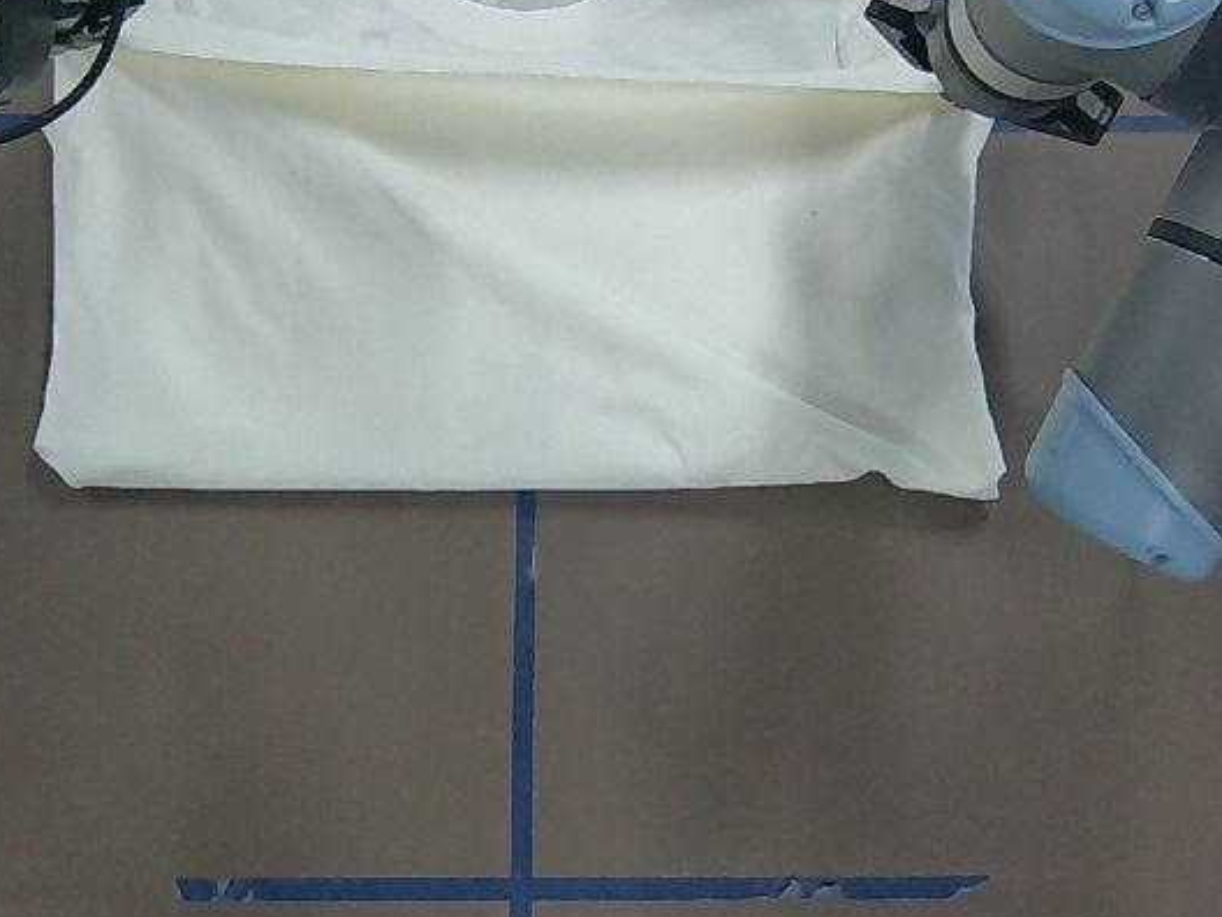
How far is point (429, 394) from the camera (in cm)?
82.8
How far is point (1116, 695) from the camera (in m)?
0.792
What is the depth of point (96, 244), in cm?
84.4
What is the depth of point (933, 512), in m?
0.824
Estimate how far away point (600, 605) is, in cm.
80.5
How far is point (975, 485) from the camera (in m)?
0.807
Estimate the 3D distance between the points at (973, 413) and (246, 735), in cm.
39.3
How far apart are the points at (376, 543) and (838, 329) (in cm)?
26.0
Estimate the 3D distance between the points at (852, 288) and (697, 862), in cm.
29.6
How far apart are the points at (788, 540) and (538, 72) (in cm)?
28.3
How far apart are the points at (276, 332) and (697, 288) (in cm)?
22.1
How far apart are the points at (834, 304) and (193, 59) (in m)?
0.362
